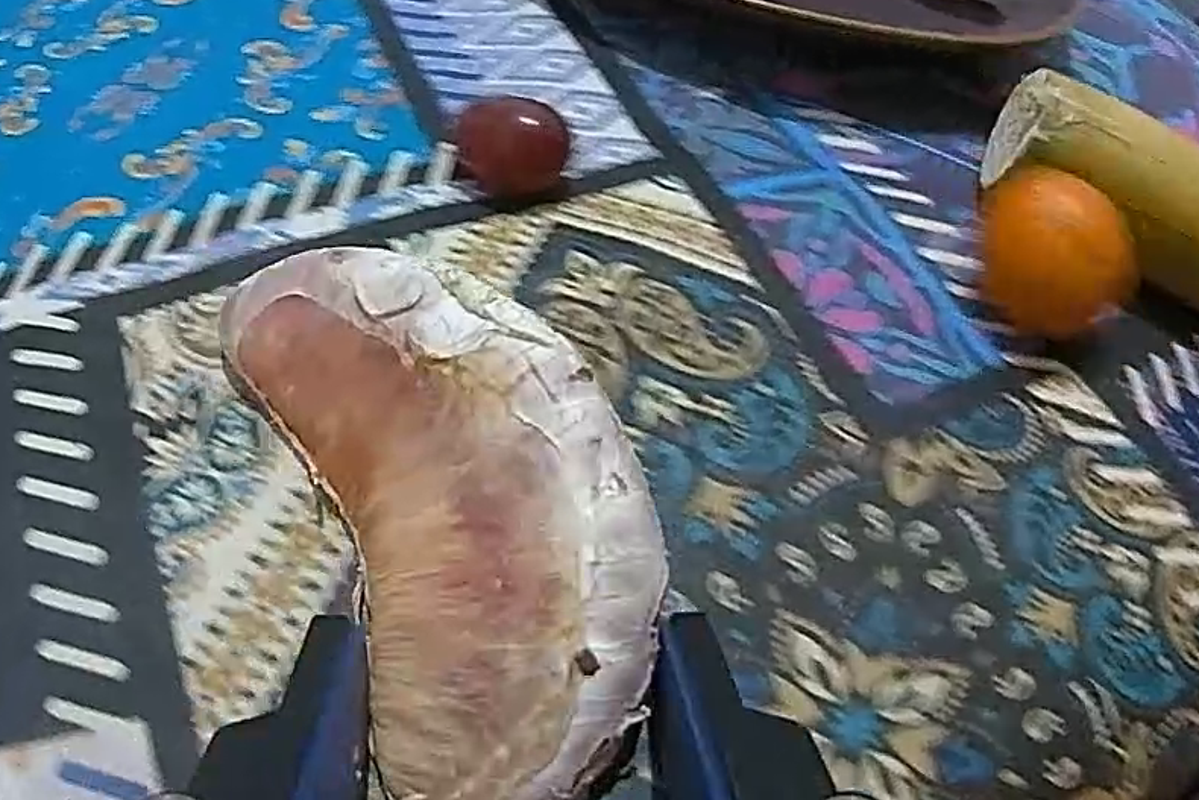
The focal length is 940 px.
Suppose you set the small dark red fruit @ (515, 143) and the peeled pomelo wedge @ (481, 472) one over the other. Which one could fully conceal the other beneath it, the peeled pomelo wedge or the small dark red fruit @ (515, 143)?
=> The peeled pomelo wedge
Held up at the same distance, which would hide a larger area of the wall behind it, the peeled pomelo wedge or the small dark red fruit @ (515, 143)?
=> The peeled pomelo wedge
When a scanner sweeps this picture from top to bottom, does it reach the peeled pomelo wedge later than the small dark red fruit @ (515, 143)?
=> Yes
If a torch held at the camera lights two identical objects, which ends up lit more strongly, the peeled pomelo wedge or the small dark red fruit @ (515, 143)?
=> The peeled pomelo wedge
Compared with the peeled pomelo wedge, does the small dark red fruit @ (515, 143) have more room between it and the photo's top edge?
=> No
